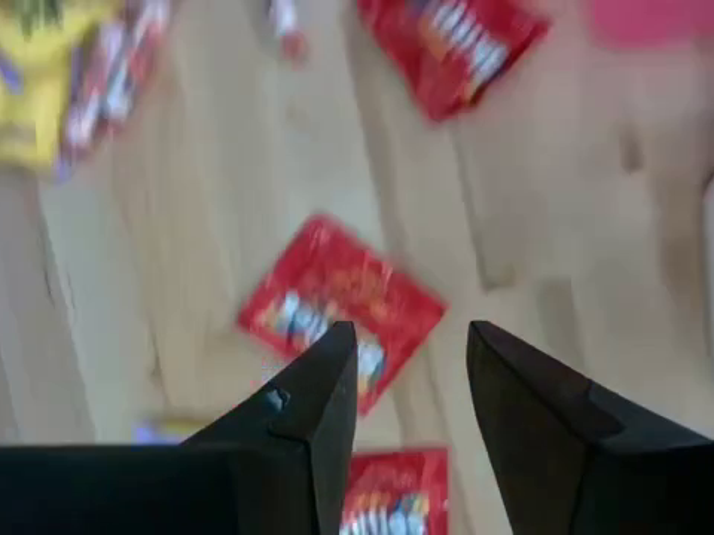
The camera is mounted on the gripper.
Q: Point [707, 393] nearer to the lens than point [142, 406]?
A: Yes
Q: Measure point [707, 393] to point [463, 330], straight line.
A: About 0.125 m
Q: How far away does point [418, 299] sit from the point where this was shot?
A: About 0.242 m
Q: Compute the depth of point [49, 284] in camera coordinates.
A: About 0.270 m
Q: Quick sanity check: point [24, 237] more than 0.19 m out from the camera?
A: Yes
